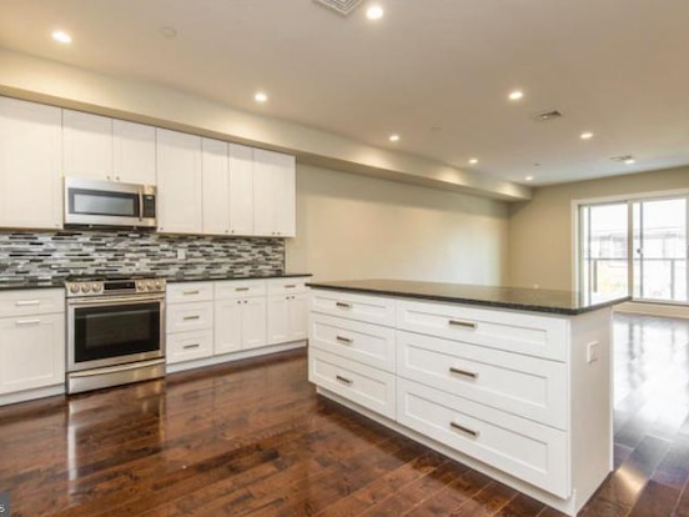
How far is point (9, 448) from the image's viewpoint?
2165 mm

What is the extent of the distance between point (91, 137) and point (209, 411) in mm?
2521

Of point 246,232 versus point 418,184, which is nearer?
point 246,232

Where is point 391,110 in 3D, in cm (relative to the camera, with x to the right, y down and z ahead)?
(48, -154, 406)

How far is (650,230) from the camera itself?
737 centimetres

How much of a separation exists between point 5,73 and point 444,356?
3620mm

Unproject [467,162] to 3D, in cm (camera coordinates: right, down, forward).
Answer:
(197, -154, 638)

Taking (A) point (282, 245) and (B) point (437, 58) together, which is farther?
(A) point (282, 245)

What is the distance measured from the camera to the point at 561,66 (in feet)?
10.5

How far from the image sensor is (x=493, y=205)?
8.73 metres

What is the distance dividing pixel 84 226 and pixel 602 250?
875cm

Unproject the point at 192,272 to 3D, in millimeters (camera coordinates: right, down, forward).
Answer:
(-1678, 157, 4199)

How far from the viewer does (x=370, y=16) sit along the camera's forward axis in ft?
8.11

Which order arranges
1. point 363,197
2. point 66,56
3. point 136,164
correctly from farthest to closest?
1. point 363,197
2. point 136,164
3. point 66,56

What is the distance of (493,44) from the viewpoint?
283cm

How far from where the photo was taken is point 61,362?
9.85 ft

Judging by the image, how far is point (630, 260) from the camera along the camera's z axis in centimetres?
755

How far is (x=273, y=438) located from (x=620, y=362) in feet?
12.0

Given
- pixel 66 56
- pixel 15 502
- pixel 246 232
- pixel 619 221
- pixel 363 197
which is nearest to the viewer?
pixel 15 502

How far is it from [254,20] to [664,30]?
8.98ft

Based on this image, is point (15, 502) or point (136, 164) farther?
point (136, 164)

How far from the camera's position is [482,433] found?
1.99 m

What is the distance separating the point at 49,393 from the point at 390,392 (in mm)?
2701
